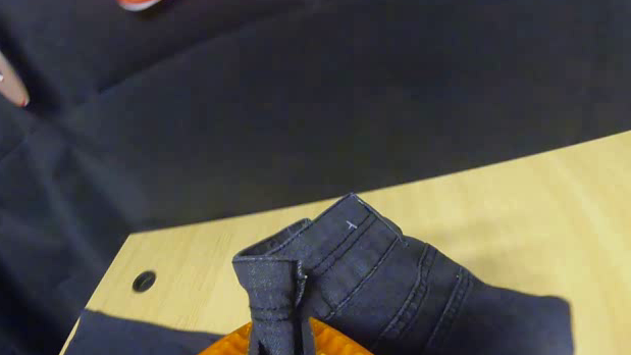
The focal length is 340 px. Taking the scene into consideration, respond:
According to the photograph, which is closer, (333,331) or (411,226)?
(333,331)

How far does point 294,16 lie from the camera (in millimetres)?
286

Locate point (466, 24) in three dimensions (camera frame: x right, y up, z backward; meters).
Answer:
(0.164, 0.180, -0.283)

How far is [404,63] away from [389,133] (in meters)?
0.108

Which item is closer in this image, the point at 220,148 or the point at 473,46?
the point at 473,46

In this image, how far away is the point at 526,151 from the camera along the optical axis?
0.422 m

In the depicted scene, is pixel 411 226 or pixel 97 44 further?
pixel 411 226

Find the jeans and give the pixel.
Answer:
(486, 341)

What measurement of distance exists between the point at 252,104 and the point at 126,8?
0.197 metres

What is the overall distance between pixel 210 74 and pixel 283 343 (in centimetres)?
32.1

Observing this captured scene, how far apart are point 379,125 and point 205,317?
357 millimetres

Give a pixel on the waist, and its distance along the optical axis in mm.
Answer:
[323,264], 147 mm

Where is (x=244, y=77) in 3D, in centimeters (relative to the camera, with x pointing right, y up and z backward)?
(-7.7, 12.7, -34.1)

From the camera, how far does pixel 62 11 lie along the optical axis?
0.248 meters

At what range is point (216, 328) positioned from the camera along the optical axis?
0.352 metres

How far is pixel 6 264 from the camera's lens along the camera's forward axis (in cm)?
50.3

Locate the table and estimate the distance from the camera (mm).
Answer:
[537,217], 339 mm

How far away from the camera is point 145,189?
19.66 inches

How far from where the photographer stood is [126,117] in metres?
0.384

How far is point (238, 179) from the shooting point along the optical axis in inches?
18.62
